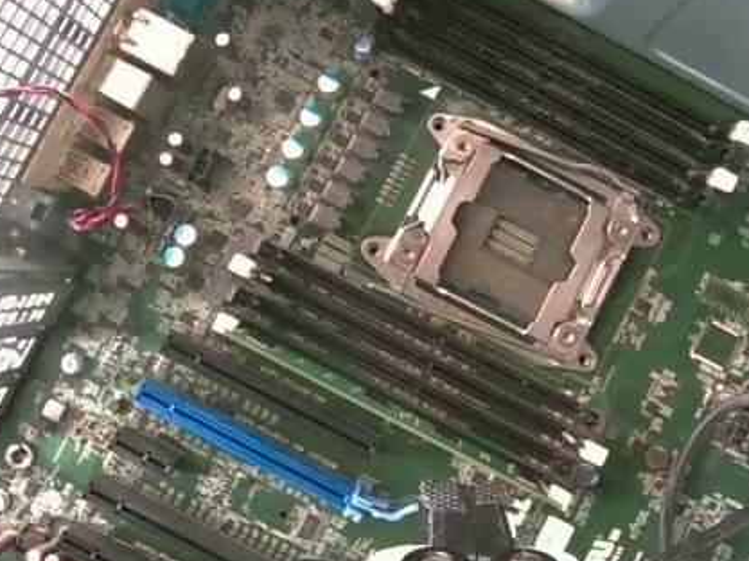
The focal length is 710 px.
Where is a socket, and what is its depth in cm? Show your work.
Location: (509, 236)
Edge pixels: (417, 193), (609, 283)
Span in pixels = sqrt((609 - 417)^2 + (283 - 193)^2) = 212 px
Actual span: about 8.3 cm
Distance = focal length * actual span / span in pixels = 710 * 8.3 / 212 = 27.8 cm
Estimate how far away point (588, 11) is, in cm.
27.8
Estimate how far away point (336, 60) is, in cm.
28.1
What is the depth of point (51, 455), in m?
0.270
